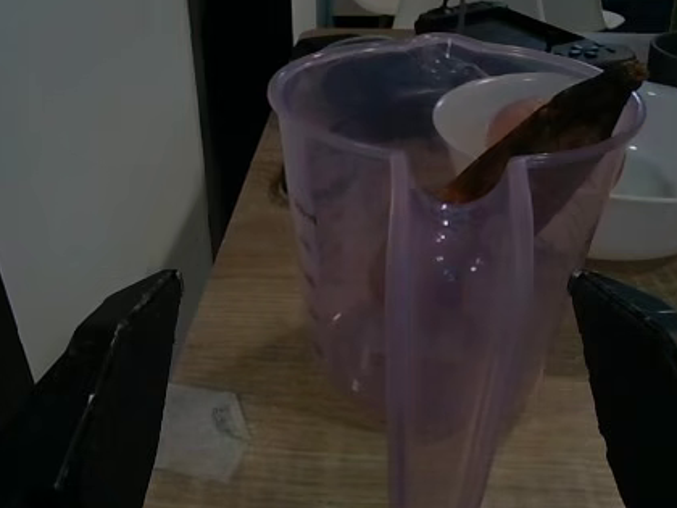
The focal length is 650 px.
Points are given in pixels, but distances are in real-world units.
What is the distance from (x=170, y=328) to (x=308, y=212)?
0.09 metres

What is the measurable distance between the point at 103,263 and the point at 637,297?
34.6cm

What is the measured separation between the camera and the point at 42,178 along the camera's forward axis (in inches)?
12.42

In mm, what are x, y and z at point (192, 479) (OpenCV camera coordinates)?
(-45, 70, 204)

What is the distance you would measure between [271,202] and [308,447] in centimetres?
16.6

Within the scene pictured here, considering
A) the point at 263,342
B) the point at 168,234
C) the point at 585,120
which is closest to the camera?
the point at 585,120

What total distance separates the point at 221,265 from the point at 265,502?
13.0cm

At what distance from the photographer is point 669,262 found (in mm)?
298

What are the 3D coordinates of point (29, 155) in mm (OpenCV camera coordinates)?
(-147, -47, 303)

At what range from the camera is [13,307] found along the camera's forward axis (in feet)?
0.98

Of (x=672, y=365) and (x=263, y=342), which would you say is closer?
(x=672, y=365)

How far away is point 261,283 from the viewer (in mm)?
291

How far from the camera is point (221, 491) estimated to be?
0.20 m

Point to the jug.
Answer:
[456,294]

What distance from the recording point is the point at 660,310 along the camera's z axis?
0.289ft

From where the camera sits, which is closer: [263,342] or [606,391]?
[606,391]

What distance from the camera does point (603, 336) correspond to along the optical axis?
0.319 feet

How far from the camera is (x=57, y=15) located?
322 mm
